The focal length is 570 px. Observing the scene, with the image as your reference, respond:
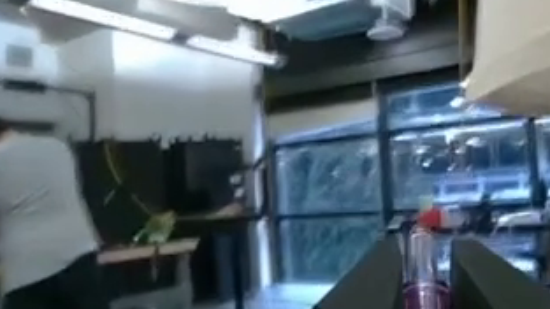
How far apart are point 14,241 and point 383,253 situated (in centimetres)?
284.4

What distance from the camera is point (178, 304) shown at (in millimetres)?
3366

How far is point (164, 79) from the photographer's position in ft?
16.268

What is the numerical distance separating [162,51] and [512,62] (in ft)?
16.155

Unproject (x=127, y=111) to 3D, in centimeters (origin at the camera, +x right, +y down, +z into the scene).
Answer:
(-112.2, -33.4, 473.7)

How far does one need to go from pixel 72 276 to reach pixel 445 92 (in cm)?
307.9

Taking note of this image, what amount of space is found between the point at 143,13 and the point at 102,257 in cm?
235.1

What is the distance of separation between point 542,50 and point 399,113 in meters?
4.628

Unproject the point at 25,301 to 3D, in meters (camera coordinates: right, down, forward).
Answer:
(-1.062, 0.640, 2.673)

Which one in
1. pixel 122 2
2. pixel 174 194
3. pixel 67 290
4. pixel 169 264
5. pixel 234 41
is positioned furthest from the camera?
pixel 234 41

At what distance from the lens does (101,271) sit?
2820 mm

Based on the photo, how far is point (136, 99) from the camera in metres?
4.798

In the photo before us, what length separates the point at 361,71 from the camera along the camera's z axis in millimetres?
5067

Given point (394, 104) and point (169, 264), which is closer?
point (169, 264)

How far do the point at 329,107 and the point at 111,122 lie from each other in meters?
1.803

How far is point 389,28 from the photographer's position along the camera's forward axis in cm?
490.0

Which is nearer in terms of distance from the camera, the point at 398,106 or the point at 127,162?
the point at 127,162

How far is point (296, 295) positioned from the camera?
4.742m

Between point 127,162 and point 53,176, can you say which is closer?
point 53,176

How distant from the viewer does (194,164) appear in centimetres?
388.8

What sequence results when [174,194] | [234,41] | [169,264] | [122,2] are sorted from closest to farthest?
[169,264] < [174,194] < [122,2] < [234,41]

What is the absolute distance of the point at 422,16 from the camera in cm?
481.6

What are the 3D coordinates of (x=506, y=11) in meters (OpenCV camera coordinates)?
(0.101, -0.063, 0.237)
